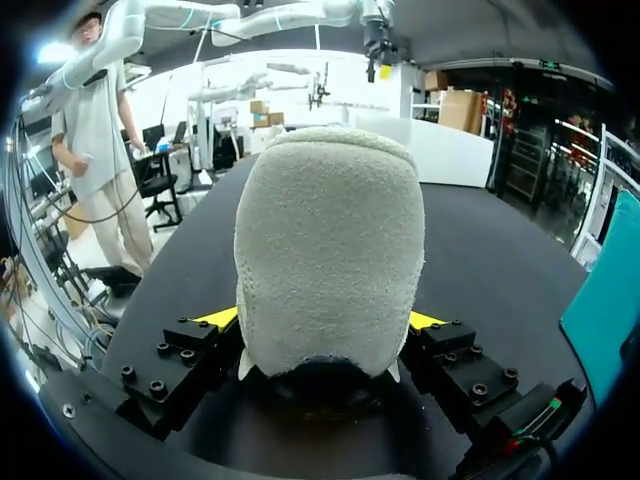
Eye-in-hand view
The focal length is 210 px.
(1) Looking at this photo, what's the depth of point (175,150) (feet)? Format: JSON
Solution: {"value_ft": 4.8}
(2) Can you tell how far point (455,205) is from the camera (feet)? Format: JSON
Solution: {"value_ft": 1.1}
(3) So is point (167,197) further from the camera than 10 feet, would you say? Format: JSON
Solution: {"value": false}
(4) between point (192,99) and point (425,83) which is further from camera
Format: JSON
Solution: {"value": "point (425,83)"}
